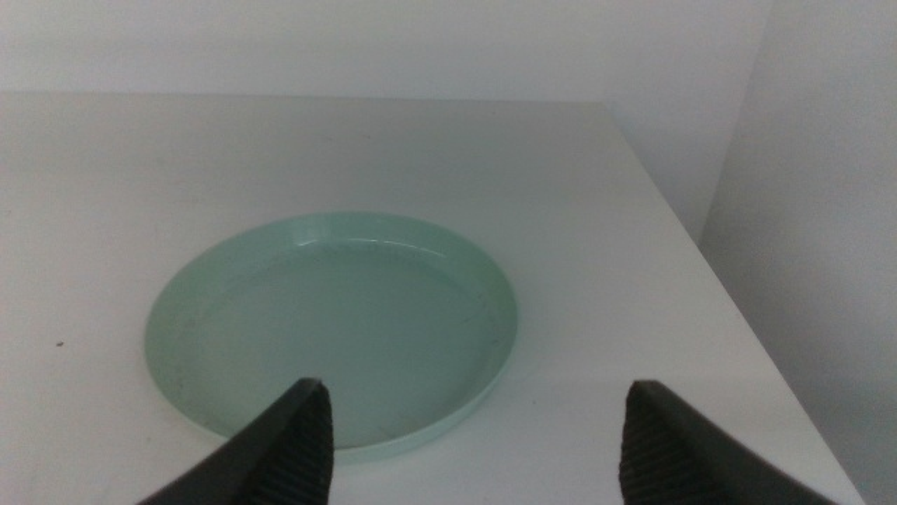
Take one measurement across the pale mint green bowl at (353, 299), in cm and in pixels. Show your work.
Actual span ≈ 18.3 cm
Edge pixels: (163, 292), (501, 368)
Span in pixels = √((501 - 163)² + (368 - 292)²) = 346 px
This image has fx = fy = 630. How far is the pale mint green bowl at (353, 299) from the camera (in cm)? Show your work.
Depth = focal length · actual span / span in pixels = 630 · 18.3 / 346 = 33.3 cm
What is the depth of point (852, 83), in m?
0.475
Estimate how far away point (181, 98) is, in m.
0.606
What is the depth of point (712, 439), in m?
0.092
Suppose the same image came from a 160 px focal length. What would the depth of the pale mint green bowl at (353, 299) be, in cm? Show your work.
Depth = focal length · actual span / span in pixels = 160 · 18.3 / 346 = 8.5 cm
